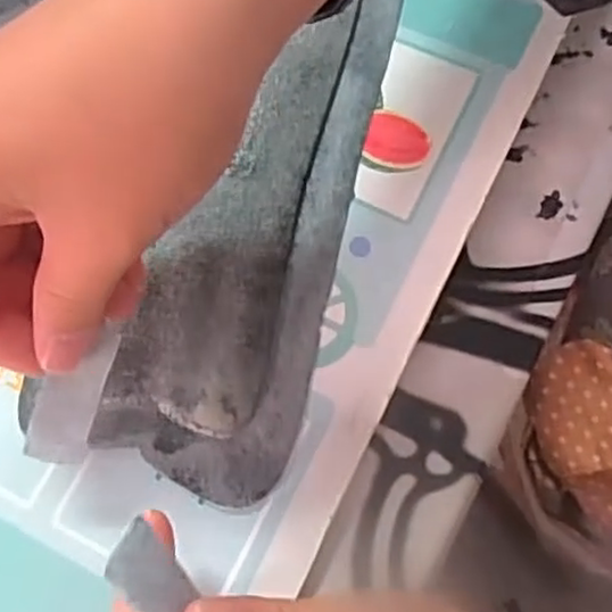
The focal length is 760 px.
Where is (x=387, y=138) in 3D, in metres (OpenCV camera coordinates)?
(0.031, -0.066, 0.294)

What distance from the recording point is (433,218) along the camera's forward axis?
11.27 inches

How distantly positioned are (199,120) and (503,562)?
0.400m

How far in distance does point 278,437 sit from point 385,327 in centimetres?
5.4

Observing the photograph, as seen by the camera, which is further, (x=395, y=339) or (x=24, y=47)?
(x=395, y=339)

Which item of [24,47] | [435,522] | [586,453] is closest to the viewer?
[24,47]

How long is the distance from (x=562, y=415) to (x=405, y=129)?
132 mm

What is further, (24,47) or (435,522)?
(435,522)

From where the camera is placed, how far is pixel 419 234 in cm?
28.5

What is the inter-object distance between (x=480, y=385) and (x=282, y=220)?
93mm

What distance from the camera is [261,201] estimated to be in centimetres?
28.3

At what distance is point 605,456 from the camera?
1.042 feet

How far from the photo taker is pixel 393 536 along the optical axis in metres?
0.270

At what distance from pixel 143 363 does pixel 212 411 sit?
29 millimetres

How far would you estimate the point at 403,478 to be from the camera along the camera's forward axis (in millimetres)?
275

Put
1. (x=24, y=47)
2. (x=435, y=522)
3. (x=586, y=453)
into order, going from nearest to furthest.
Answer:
(x=24, y=47)
(x=435, y=522)
(x=586, y=453)

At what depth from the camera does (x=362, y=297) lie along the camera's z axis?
27.9 centimetres

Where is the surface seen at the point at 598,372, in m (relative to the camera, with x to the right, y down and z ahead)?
(0.116, 0.025, 0.315)

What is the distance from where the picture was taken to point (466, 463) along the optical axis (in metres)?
0.278

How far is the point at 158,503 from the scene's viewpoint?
0.862 ft

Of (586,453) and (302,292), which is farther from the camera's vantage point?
(586,453)

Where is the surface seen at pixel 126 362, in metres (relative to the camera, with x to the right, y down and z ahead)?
(-0.063, 0.019, 0.267)

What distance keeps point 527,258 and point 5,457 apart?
8.02 inches
